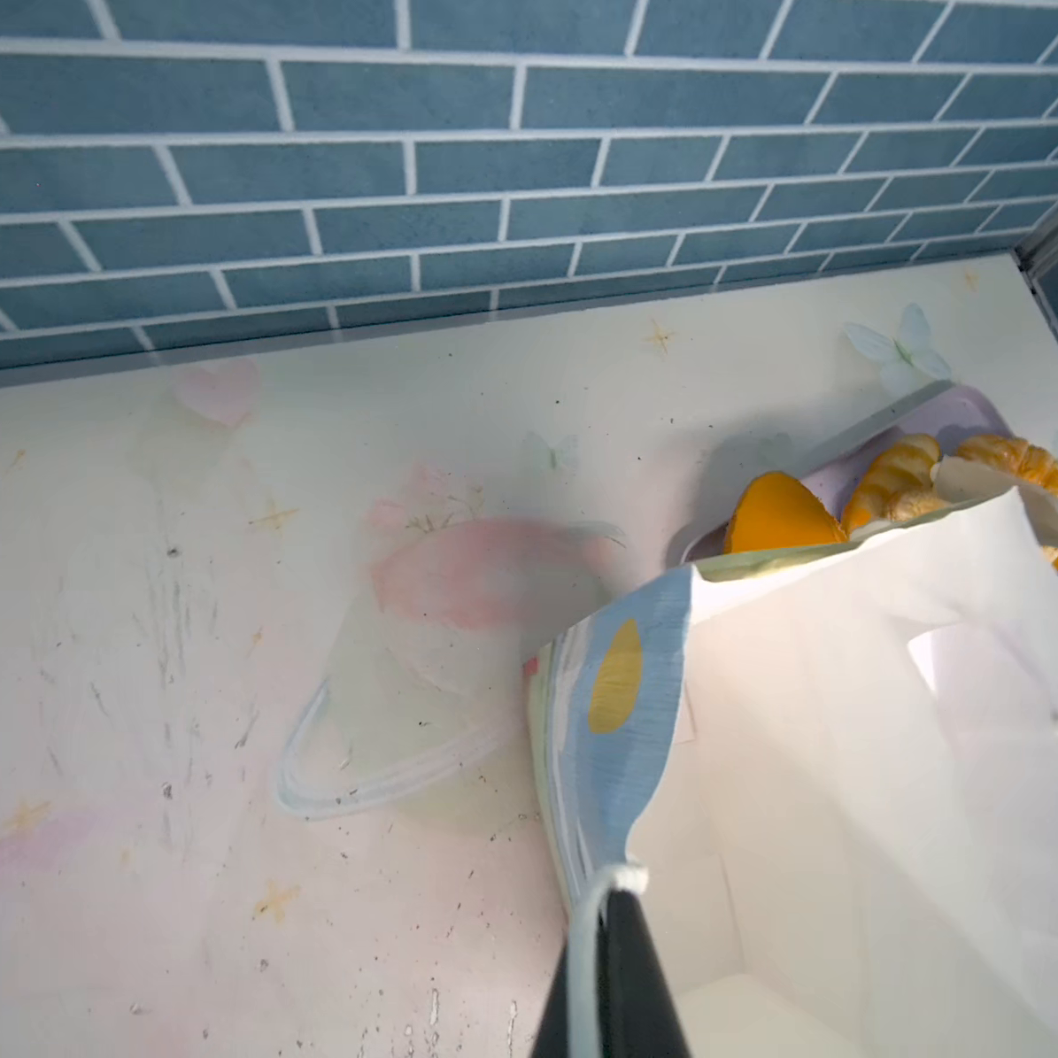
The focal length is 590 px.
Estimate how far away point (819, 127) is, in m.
0.434
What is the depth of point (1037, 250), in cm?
69.0
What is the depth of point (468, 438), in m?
0.445
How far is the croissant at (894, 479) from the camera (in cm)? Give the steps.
True span ≈ 8.6 cm
Edge pixels: (848, 501), (937, 459)
Apparent span = sqrt((937 - 848)^2 + (501 - 459)^2) = 98 px
Depth = focal length * true span / apparent span = 590 * 8.6 / 98 = 51.8 cm
